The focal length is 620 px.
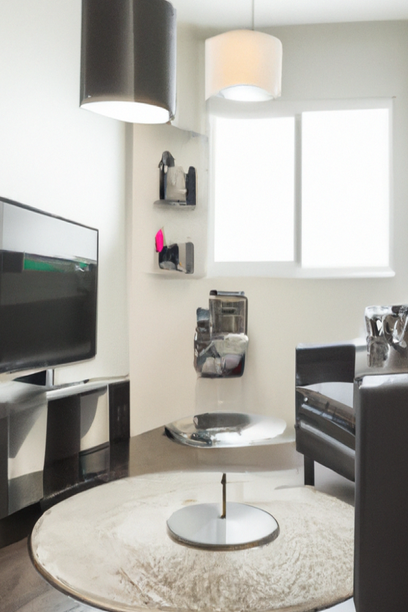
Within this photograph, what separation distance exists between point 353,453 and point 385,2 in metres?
2.97

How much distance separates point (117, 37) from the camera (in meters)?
2.10

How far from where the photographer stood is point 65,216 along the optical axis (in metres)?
3.47

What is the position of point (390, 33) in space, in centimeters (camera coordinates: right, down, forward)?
(129, -189, 425)

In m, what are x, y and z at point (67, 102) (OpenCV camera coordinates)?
(-0.75, -1.12, 3.49)

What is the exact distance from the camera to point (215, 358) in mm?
4223

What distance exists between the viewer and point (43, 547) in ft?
7.80

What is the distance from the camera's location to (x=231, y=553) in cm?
223

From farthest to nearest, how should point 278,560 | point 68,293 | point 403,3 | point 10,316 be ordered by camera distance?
point 403,3, point 68,293, point 10,316, point 278,560

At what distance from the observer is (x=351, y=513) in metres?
2.63

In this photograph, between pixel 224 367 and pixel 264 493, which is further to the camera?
pixel 224 367

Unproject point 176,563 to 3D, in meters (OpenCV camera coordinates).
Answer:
(-0.10, 0.90, 2.17)

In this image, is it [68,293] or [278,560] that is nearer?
[278,560]

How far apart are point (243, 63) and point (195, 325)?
192 cm

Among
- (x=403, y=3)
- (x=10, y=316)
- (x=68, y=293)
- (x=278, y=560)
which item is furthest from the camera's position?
(x=403, y=3)

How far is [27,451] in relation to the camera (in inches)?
103

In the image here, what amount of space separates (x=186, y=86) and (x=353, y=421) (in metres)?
2.88

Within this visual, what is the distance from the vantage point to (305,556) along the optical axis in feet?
7.21

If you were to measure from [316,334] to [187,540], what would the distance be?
231 cm

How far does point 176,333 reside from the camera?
4.42 metres

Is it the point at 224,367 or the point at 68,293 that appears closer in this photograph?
the point at 68,293

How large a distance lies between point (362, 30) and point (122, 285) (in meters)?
2.43

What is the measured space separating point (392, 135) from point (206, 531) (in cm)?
311
